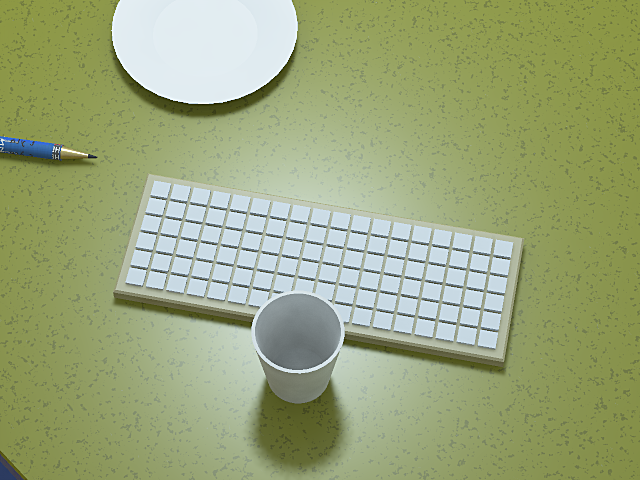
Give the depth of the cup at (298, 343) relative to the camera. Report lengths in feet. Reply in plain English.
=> Looks like 5.5 feet.
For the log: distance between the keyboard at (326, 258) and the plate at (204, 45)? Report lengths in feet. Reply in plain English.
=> My estimate is 0.9 feet.
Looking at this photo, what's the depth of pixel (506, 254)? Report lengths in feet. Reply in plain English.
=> That's 5.6 feet.
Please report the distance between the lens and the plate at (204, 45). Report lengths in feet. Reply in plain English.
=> Looks like 6.0 feet.
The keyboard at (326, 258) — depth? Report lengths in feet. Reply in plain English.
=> Looks like 5.6 feet.
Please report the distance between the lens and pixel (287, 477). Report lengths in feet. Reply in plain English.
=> The depth is 5.3 feet.
